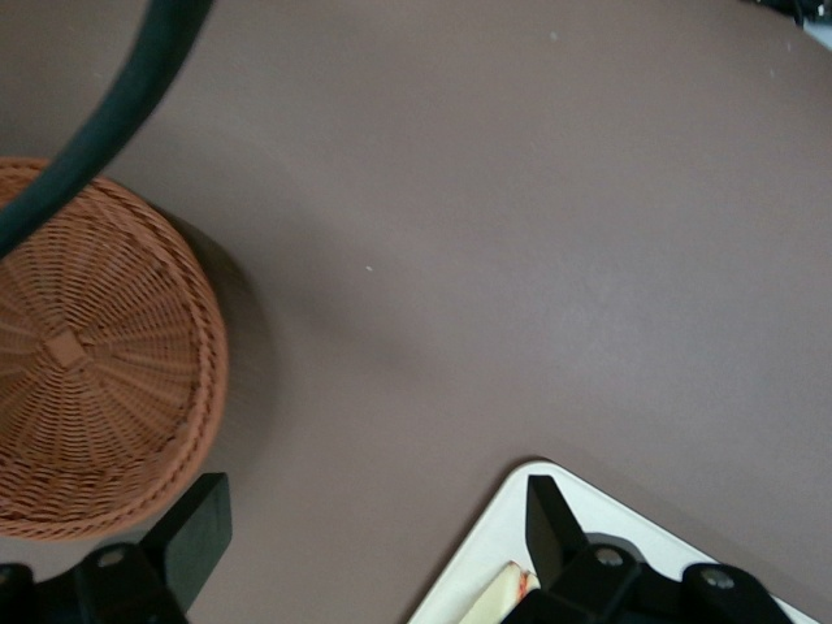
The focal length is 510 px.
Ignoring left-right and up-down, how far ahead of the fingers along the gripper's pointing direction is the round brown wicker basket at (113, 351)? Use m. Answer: That'd be 0.248 meters.
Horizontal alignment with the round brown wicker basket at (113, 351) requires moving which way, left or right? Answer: Left for the round brown wicker basket at (113, 351).
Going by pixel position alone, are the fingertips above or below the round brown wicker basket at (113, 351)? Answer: The fingertips appear below the round brown wicker basket at (113, 351) in the camera image.
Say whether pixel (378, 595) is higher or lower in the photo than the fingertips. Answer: In the photo, pixel (378, 595) appears lower than the fingertips.
